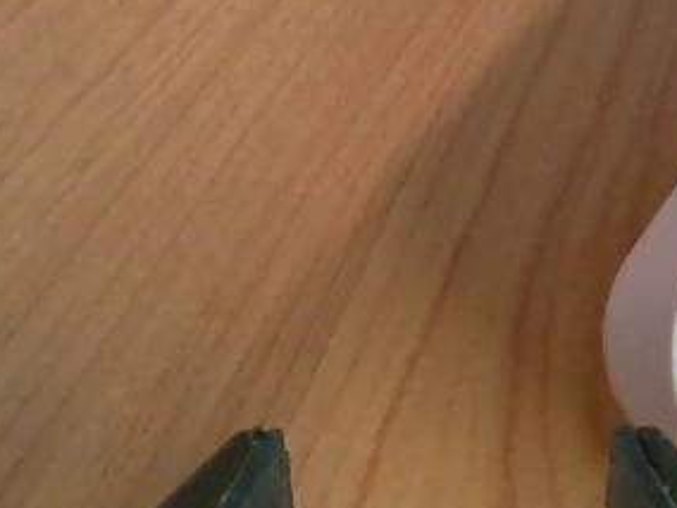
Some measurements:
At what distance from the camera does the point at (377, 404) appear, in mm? 149
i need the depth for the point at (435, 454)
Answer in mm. 147
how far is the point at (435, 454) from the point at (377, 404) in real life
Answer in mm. 12
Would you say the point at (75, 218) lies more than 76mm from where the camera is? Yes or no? Yes
